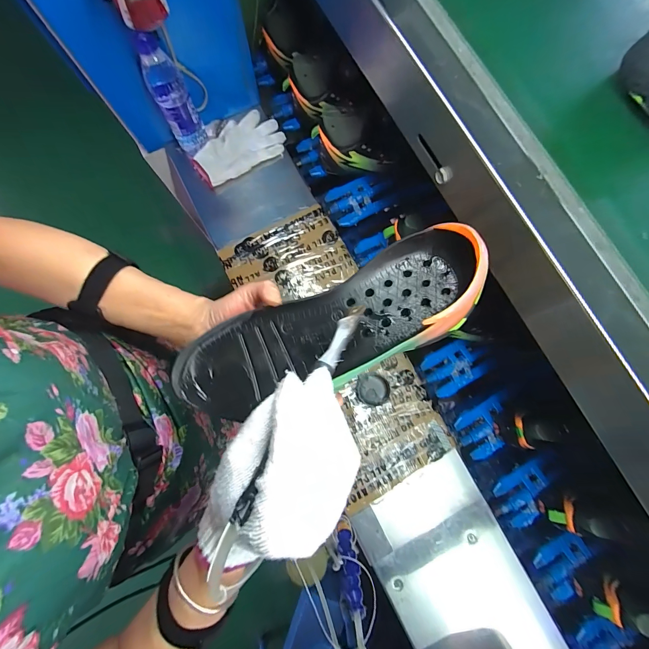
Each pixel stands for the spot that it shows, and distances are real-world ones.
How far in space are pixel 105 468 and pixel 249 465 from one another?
4.59 inches

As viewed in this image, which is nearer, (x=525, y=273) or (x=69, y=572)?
(x=69, y=572)

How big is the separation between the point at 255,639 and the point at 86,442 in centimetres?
148.8

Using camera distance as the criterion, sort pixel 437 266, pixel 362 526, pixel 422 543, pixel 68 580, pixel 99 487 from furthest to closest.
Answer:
pixel 422 543, pixel 362 526, pixel 437 266, pixel 99 487, pixel 68 580

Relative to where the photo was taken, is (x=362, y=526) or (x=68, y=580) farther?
(x=362, y=526)

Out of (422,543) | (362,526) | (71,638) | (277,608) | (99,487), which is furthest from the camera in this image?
(277,608)

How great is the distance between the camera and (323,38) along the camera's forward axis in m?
0.69

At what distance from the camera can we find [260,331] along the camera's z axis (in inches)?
12.05

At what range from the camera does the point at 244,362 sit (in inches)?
11.92

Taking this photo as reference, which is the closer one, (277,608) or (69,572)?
(69,572)

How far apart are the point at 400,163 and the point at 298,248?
0.914 feet

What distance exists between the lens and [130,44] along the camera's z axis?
51.5 centimetres

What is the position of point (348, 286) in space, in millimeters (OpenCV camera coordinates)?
(22, -34, 287)

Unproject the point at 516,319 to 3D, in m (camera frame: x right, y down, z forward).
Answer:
(0.326, -0.008, 0.543)

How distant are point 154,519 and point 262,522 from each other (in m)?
0.25

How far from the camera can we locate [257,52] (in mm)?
740

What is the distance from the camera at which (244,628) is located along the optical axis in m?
1.26

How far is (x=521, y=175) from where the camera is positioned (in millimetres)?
282

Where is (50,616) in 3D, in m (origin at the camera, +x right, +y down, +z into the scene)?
(-0.151, 0.160, 0.176)

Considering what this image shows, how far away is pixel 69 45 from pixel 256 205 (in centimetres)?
36.4

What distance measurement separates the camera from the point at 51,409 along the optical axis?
200 mm

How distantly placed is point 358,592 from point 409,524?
0.92m

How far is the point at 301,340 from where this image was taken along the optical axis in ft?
0.96
